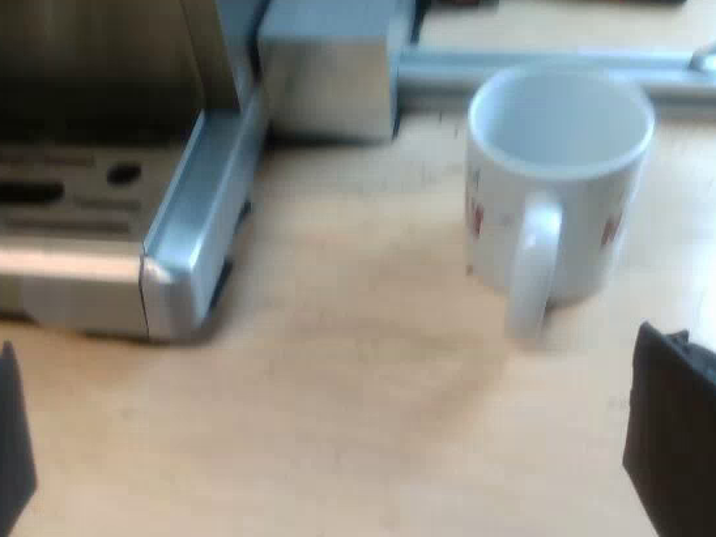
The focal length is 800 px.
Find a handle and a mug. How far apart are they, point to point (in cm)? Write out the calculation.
Handle: pixel (535, 259), depth: about 33.7 cm
Mug: pixel (558, 137), depth: about 42.0 cm
Gap in the image plane: about 7.0 cm
Depth gap = 42.0 - 33.7 = 8.3 cm
Total distance = sqrt(gap in the image plane^2 + depth gap^2) = sqrt(7.0^2 + 8.3^2) = 10.9 cm
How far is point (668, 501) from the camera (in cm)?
9.7
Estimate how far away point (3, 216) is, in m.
0.416
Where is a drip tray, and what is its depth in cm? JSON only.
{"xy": [88, 239], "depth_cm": 39.5}
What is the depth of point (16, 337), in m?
0.433
